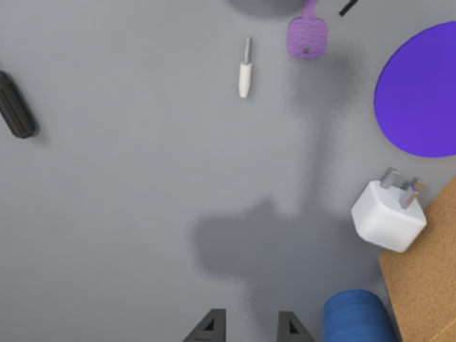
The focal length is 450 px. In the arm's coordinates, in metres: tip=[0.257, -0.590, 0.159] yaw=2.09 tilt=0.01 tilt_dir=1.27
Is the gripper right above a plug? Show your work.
Plug: at (245, 69)
Where the gripper would land: (258, 92)
Gap right in the picture ≈ -0.009 m
Gap up in the picture ≈ 0.019 m
Picture right, in the arm's axes = (cos(yaw), sin(yaw)) = (cos(2.09), sin(2.09)) = (-0.496, 0.868)
Picture up, in the arm's axes = (-sin(yaw), cos(yaw)) = (-0.868, -0.496)
Move = gap right × picture right + gap up × picture up = -0.009 × (-0.496, 0.868) + 0.019 × (-0.868, -0.496) = (-0.012, -0.017) m
Goal = tip + move = (0.257, -0.590) + (-0.012, -0.017) = (0.245, -0.607) m
Length of the move = √((-0.012)² + (-0.017)²) = 0.021 m
Lined up (within 0.02 m)? 0.021 ≥ 0.02, so no
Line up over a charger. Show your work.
Charger: at (389, 213)
Where the gripper would land: (258, 92)
Gap right in the picture ≈ 0.094 m
Gap up in the picture ≈ -0.070 m
Picture right, in the arm's axes = (cos(yaw), sin(yaw)) = (cos(2.09), sin(2.09)) = (-0.496, 0.868)
Picture up, in the arm's axes = (-sin(yaw), cos(yaw)) = (-0.868, -0.496)
Move = gap right × picture right + gap up × picture up = 0.094 × (-0.496, 0.868) + (-0.070) × (-0.868, -0.496) = (0.014, 0.116) m
Goal = tip + move = (0.257, -0.590) + (0.014, 0.116) = (0.271, -0.474) m
Length of the move = √(0.014² + 0.116²) = 0.117 m
Already lined up (within 0.02 m)? 0.117 ≥ 0.02, so no
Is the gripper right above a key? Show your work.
Key: at (307, 33)
Where the gripper would land: (258, 92)
Gap right in the picture ≈ 0.030 m
Gap up in the picture ≈ 0.042 m
Picture right, in the arm's axes = (cos(yaw), sin(yaw)) = (cos(2.09), sin(2.09)) = (-0.496, 0.868)
Picture up, in the arm's axes = (-sin(yaw), cos(yaw)) = (-0.868, -0.496)
Move = gap right × picture right + gap up × picture up = 0.030 × (-0.496, 0.868) + 0.042 × (-0.868, -0.496) = (-0.051, 0.005) m
Goal = tip + move = (0.257, -0.590) + (-0.051, 0.005) = (0.206, -0.585) m
Length of the move = √((-0.051)² + 0.005²) = 0.051 m
Lined up (within 0.02 m)? 0.051 ≥ 0.02, so no
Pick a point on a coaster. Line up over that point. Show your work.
Coaster: at (448, 88)
Where the gripper would land: (258, 92)
Gap right in the picture ≈ 0.127 m
Gap up in the picture ≈ 0.009 m
Picture right, in the arm's axes = (cos(yaw), sin(yaw)) = (cos(2.09), sin(2.09)) = (-0.496, 0.868)
Picture up, in the arm's axes = (-sin(yaw), cos(yaw)) = (-0.868, -0.496)
Move = gap right × picture right + gap up × picture up = 0.127 × (-0.496, 0.868) + 0.009 × (-0.868, -0.496) = (-0.071, 0.106) m
Goal = tip + move = (0.257, -0.590) + (-0.071, 0.106) = (0.186, -0.484) m
Length of the move = √((-0.071)² + 0.106²) = 0.128 m
Already lined up (within 0.02 m)? 0.128 ≥ 0.02, so no
